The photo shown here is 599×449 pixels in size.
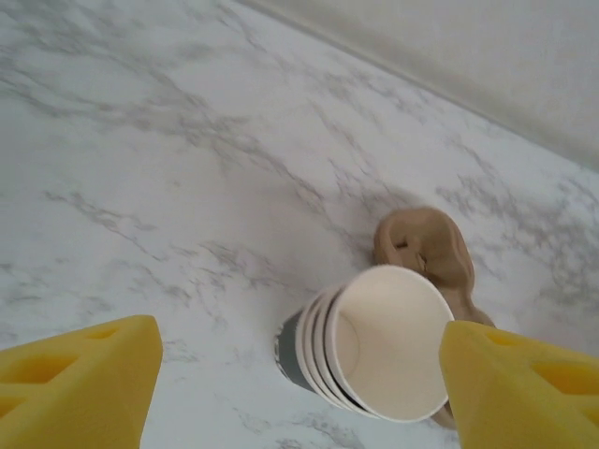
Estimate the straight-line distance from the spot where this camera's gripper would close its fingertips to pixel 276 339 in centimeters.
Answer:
25.5

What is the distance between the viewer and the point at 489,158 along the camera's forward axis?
1.795 ft

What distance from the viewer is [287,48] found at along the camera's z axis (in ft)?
1.582

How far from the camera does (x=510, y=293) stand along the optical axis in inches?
18.55

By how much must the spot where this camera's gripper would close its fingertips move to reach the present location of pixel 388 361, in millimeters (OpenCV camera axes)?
(67, 74, 177)

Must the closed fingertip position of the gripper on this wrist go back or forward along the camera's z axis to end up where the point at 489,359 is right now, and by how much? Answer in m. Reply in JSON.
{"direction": "back", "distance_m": 0.023}

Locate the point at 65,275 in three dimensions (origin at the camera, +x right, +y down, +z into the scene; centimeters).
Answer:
(-19.6, 4.4, 30.6)

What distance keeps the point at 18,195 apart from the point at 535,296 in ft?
1.962

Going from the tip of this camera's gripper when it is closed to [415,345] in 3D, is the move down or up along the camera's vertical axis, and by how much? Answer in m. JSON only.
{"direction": "down", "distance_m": 0.055}

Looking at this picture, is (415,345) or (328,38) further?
(328,38)

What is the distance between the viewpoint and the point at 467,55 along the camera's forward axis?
514 mm

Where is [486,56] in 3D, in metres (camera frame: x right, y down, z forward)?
(0.264, -0.234, 0.510)

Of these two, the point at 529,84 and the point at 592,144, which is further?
the point at 592,144

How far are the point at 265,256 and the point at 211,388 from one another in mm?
130

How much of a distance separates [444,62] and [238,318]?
46.2 centimetres

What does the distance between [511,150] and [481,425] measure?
602mm

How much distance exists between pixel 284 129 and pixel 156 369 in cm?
37.3

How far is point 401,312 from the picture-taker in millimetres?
260

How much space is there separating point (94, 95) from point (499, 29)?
1.618 feet

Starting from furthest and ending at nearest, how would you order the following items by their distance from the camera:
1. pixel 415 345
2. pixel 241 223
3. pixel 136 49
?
pixel 136 49 > pixel 241 223 > pixel 415 345

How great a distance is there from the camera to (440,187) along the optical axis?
0.492 meters

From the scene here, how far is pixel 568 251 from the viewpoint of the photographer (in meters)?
0.539

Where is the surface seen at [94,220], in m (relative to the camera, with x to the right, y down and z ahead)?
(-0.183, -0.002, 0.328)

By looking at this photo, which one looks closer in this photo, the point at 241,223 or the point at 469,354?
the point at 469,354

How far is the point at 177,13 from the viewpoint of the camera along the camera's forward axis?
439 mm

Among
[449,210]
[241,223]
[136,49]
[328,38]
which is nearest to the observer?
[241,223]

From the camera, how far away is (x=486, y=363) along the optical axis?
0.073 metres
